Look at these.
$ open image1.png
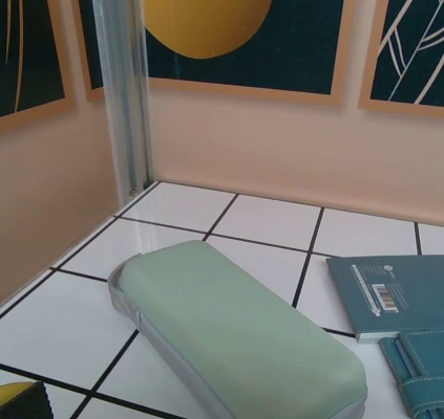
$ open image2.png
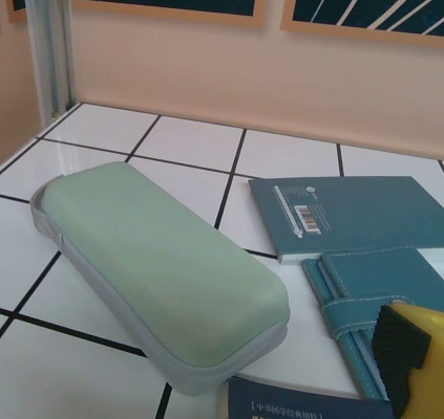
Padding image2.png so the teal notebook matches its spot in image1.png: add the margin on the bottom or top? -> top
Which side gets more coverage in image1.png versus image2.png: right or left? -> left
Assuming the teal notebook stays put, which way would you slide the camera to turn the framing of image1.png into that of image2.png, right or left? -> right
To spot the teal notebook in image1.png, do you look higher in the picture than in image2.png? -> no
